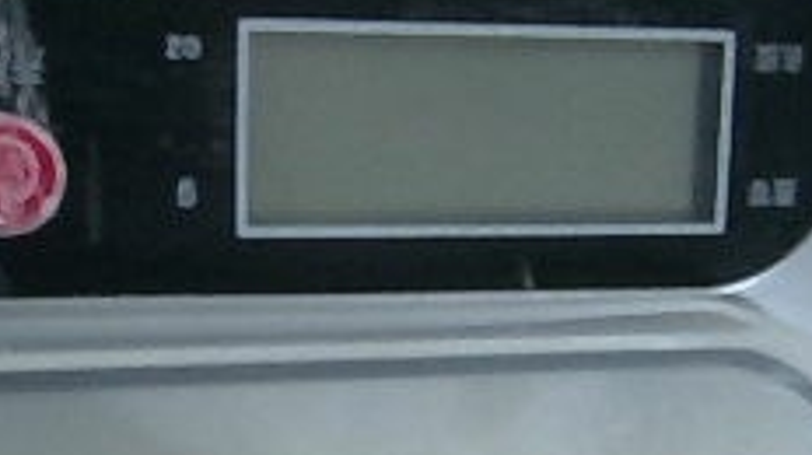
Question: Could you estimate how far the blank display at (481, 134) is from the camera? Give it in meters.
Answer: The blank display at (481, 134) is at a depth of 0.178m.

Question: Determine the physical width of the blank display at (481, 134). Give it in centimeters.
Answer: The span of the blank display at (481, 134) from edge to edge is 2.3cm.

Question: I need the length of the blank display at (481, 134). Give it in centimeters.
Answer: The overall length of the blank display at (481, 134) works out to 5.6cm.

